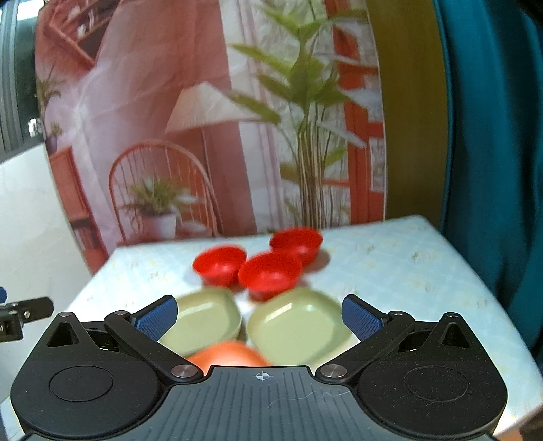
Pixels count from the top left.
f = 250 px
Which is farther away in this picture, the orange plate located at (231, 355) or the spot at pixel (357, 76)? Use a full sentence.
In terms of distance to the camera, between the orange plate located at (231, 355) and the spot at pixel (357, 76) the larger belongs to the spot at pixel (357, 76).
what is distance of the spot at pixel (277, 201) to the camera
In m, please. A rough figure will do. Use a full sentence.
Measured from the camera, the spot at pixel (277, 201) is 0.74 m away.
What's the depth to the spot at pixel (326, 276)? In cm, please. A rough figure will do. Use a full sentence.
The spot at pixel (326, 276) has a depth from the camera of 50 cm.
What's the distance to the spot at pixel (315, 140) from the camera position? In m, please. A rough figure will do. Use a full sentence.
The spot at pixel (315, 140) is at a depth of 0.63 m.
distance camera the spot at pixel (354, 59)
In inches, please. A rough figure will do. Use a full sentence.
The camera is separated from the spot at pixel (354, 59) by 20 in.
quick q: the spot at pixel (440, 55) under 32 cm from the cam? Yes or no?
No.
